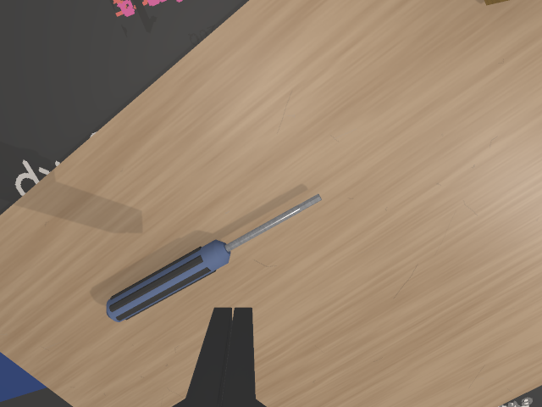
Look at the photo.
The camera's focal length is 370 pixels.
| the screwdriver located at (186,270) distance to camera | 16.1 centimeters |
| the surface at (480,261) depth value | 17.7 centimeters |
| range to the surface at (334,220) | 16.7 centimeters |
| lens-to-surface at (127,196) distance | 16.1 centimeters |
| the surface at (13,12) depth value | 13.6 centimeters |
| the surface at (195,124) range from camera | 15.0 centimeters |
